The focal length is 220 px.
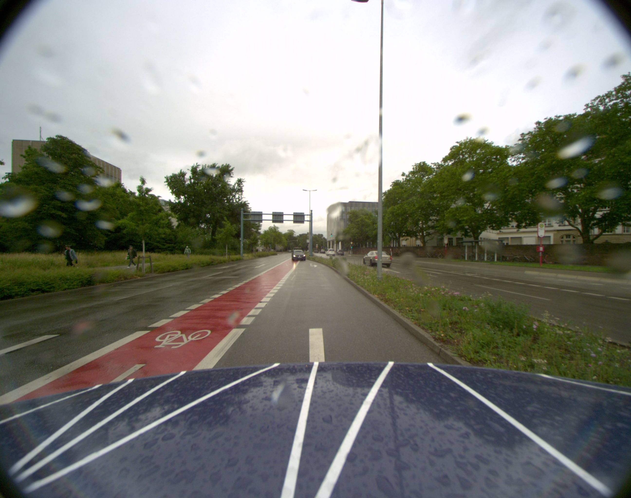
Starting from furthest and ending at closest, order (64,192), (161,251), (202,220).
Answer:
1. (202,220)
2. (161,251)
3. (64,192)

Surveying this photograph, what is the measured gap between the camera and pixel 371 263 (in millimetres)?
20168

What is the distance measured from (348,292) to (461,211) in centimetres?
2744

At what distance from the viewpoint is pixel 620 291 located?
936cm

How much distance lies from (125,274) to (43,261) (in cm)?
799

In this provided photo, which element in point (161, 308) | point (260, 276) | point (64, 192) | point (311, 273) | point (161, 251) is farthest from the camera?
point (161, 251)

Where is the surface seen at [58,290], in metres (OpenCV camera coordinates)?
(-9.92, 1.50, 8.51)

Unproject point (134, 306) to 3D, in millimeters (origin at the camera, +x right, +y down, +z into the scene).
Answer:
(-5692, 1730, 6922)

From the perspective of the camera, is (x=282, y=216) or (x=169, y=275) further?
(x=282, y=216)

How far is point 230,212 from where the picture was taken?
49472mm

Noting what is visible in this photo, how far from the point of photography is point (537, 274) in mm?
14744

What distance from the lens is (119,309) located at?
6.60 meters

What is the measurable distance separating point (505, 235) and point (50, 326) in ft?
233

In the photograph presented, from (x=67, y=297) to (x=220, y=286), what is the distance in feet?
17.7

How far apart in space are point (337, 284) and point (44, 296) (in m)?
11.2

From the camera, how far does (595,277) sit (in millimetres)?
12337

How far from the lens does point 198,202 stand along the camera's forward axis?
40377 mm

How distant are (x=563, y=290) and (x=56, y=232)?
33636mm

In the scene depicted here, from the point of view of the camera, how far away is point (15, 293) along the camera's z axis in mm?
7240

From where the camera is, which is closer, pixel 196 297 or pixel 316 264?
pixel 196 297

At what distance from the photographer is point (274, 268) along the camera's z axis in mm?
19338

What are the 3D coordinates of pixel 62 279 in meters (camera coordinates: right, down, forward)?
(-10.18, 1.13, 8.87)

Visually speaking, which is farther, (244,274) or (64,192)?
(64,192)
